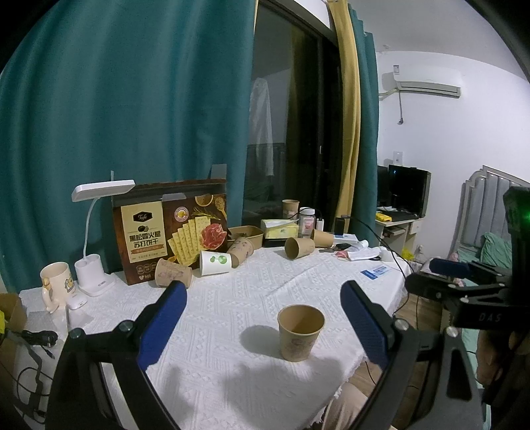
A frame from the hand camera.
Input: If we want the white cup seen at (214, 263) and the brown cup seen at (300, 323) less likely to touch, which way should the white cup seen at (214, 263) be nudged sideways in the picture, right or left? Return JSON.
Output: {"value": "left"}
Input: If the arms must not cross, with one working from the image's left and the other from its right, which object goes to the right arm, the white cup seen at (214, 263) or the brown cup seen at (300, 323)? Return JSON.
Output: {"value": "the brown cup"}
